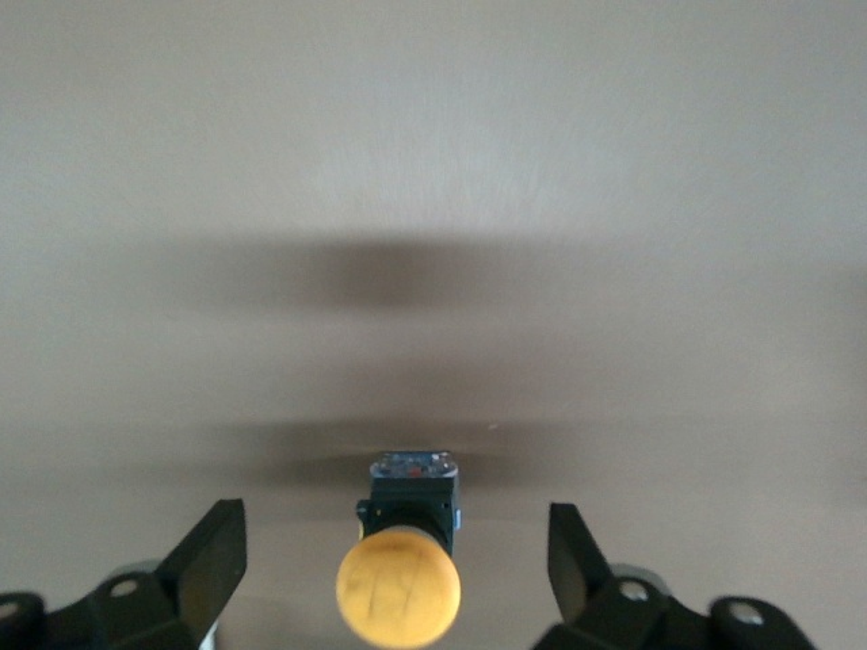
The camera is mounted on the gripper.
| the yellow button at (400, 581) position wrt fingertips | 0.0 cm left / 1.4 cm down / 1.2 cm back. |
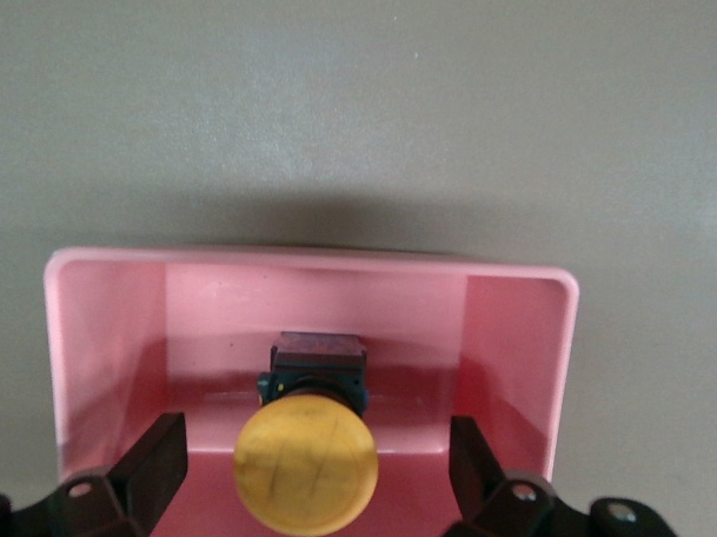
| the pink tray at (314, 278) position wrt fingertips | 0.5 cm left / 5.0 cm up / 3.1 cm forward. |
